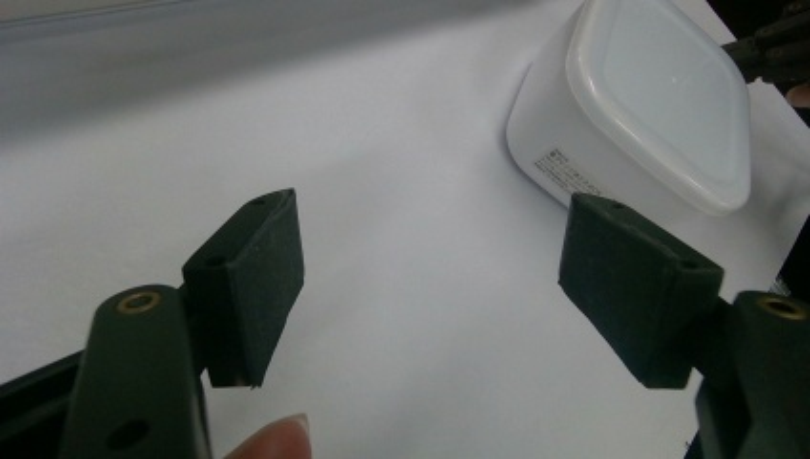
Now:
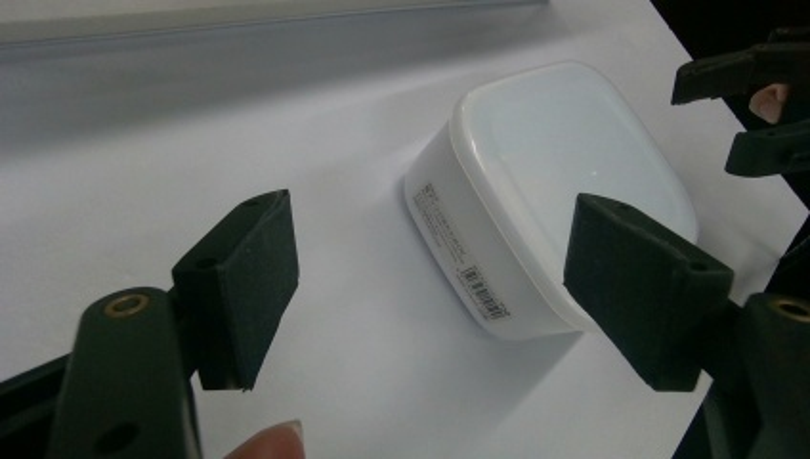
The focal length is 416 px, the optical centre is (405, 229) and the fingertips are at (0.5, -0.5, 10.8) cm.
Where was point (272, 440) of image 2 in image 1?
[277, 435]
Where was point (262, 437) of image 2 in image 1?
[267, 431]
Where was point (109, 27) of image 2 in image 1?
[96, 1]
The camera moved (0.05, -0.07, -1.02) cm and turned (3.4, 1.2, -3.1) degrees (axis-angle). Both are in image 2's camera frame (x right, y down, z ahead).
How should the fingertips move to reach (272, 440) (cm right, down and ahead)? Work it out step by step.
Same point in image 1: (277, 435)
Lens distortion: small, but the parallax is too slight for a reliable depth
Depth by eye ≈ 14.1 cm
Right of the camera = (x - centre x) × depth / focal length = (272 - 405) × 14.1 / 416 = -4.5 cm
Down from the camera = (y - centre y) × depth / focal length = (440 - 229) × 14.1 / 416 = 7.2 cm
Offset = (right, down, depth) - fingertips = (-4.5, 7.2, 14.1) - (0.5, -0.5, 10.8) = (-5.0, 7.7, 3.3) cm
Would the fingertips close on that exact spot? no
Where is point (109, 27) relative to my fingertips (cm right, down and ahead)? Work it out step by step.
Same point in image 1: (96, 1)
Lens distortion: small
Corrected for the turn = (96, 1) rotated by (-3.4, -1.2, 3.1) degrees = (104, 13)
Shift in y = 13 - 27 = -14 px
Pixels from centre = 13 - 229 = -216 px
Depth = (focal length × move down - pixels from centre × move ahead) / shift = (416 × (-0.07) - (-216) × (-1.02)) / (-14) = (-29.12 - 220.32) / (-14) = -249.44 / (-14) = 17.8 cm
Right of the camera = (x - centre x) × depth / focal length = (109 - 405) × 17.8 / 416 = -12.7 cm
Down from the camera = (y - centre y) × depth / focal length = (27 - 229) × 17.8 / 416 = -8.6 cm
Offset = (right, down, depth) - fingertips = (-12.7, -8.6, 17.8) - (0.5, -0.5, 10.8) = (-13.2, -8.1, 7.0) cm
Would the fingertips close on that exact spot? no
